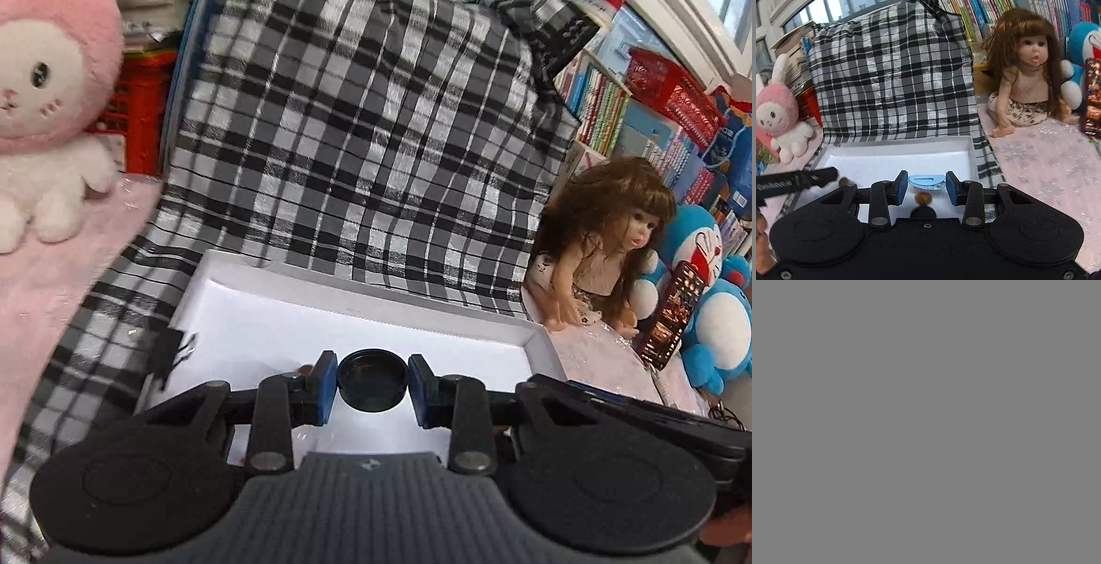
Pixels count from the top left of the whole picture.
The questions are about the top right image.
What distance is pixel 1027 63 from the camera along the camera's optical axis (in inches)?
8.59

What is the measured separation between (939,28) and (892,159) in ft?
0.867

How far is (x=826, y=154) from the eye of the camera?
29.6 centimetres

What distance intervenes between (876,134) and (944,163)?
17.3 centimetres

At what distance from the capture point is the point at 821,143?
36.0 cm

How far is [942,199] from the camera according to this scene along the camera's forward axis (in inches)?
7.80

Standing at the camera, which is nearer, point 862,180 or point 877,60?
point 862,180

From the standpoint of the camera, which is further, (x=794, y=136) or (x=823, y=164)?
(x=794, y=136)

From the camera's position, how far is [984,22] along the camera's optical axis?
0.302 m

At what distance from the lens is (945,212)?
0.183m

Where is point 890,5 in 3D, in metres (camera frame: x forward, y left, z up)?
(0.420, 0.131, 0.461)

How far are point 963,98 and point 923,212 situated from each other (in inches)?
8.56

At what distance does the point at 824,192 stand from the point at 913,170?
0.568 ft

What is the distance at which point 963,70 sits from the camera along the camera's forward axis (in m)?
0.288

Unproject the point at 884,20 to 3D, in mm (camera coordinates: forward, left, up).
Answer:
(268, 92, 244)

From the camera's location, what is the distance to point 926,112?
1.084ft

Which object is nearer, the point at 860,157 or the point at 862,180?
the point at 862,180

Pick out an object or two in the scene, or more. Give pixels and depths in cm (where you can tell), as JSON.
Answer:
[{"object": "pink bunny plush", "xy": [780, 116]}, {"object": "long-haired doll", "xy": [1029, 71], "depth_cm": 23.1}, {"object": "pink glittery cover", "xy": [1047, 163], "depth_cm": 19.8}, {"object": "light blue hair clip", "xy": [926, 182]}]
